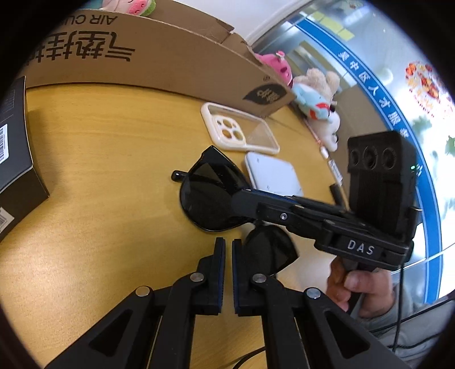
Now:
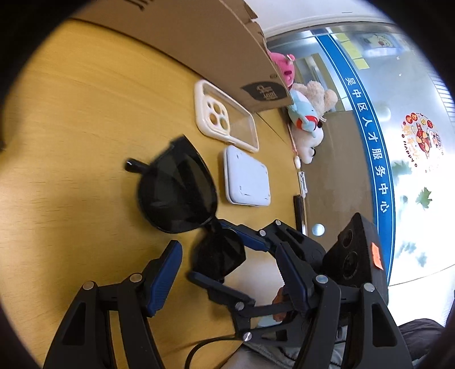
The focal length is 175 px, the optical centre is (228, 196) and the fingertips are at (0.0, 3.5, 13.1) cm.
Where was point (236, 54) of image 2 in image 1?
[225, 71]
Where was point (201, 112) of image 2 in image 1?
[214, 131]
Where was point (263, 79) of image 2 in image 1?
[259, 85]
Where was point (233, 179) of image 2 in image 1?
[259, 181]
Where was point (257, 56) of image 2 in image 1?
[244, 65]
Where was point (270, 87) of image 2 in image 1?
[268, 89]
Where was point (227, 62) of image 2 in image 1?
[220, 81]
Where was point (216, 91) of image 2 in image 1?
[222, 109]
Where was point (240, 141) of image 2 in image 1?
[258, 147]
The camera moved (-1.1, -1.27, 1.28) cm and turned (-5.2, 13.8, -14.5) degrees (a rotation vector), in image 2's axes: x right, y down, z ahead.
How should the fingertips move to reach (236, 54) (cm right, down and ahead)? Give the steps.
In image 1: (225, 71)
Lens distortion: too large to triangulate
Depth ≈ 14.0 cm
Right of the camera ≈ 0.8 cm
Down from the camera ≈ -15.0 cm
From the fingertips = (right, down, depth) − fingertips = (0.8, -15.0, 14.0) − (0.0, 3.5, 13.1) = (0.8, -18.5, 0.9) cm
Between the fingers? no
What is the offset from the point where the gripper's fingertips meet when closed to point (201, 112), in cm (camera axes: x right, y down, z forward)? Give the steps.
In image 1: (214, 131)
Lens distortion: too large to triangulate
Depth ≈ 16.2 cm
Right of the camera ≈ -2.8 cm
Down from the camera ≈ -8.6 cm
From the fingertips = (right, down, depth) − fingertips = (-2.8, -8.6, 16.2) − (0.0, 3.5, 13.1) = (-2.8, -12.1, 3.1) cm
Between the fingers? no
